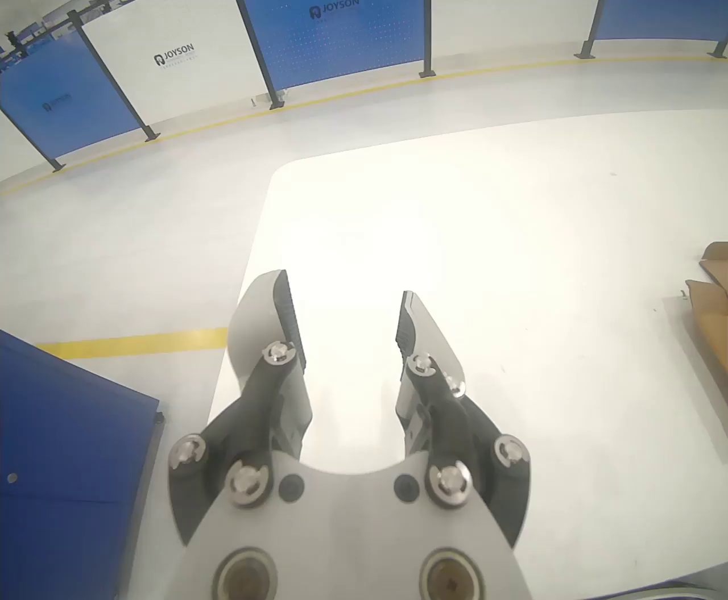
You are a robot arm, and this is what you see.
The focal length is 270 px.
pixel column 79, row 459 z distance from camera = 67.4 cm
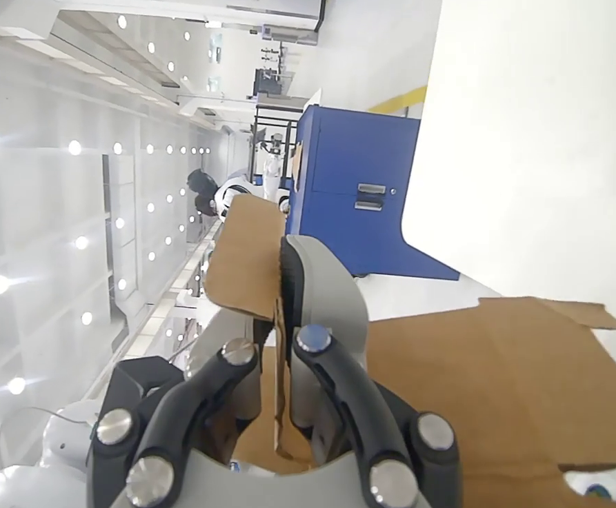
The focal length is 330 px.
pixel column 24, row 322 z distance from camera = 375.1 cm
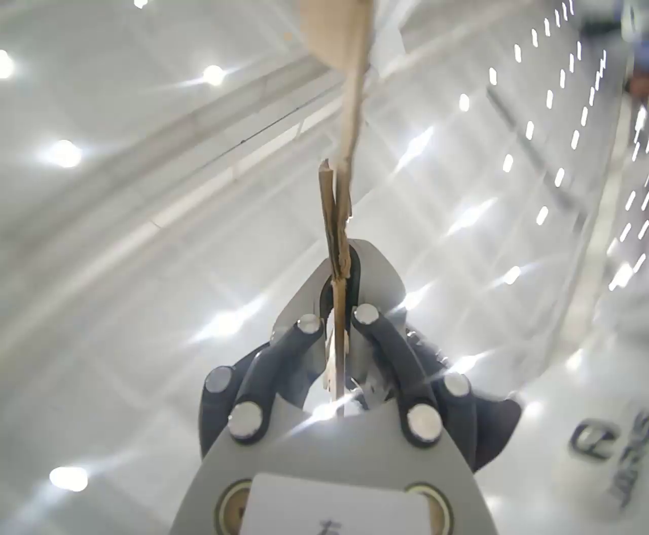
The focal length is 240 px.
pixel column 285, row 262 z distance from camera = 376.4 cm
